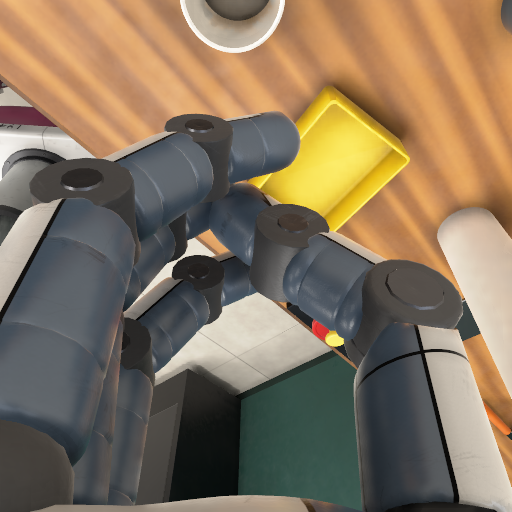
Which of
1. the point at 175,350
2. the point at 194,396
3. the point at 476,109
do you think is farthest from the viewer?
the point at 194,396

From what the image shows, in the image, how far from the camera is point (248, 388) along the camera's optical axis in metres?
2.645

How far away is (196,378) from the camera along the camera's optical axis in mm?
2375

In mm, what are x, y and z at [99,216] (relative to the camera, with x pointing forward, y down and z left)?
(69, -6, 25)

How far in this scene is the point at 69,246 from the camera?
6.1 cm

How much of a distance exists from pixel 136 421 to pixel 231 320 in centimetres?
214.7

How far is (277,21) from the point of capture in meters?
0.371

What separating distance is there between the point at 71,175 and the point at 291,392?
7.889 feet

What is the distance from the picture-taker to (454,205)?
0.619 metres

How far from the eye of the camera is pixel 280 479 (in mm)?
2062

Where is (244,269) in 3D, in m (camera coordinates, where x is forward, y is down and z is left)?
(0.134, 0.004, 0.004)

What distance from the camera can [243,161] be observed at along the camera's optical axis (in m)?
0.103

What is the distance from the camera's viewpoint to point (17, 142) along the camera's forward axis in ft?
3.155

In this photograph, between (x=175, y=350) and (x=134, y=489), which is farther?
(x=175, y=350)

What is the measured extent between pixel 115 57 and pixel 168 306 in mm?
463

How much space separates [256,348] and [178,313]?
7.589 feet

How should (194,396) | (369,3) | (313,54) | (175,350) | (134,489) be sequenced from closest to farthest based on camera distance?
(134,489) < (175,350) < (369,3) < (313,54) < (194,396)

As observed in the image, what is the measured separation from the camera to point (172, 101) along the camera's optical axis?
0.520 meters

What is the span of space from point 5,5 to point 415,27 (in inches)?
17.43

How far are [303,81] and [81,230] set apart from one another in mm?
491

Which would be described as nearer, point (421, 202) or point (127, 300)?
point (127, 300)

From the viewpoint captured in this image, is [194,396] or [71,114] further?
[194,396]

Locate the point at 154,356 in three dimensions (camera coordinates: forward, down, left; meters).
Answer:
(0.110, 0.026, 0.026)
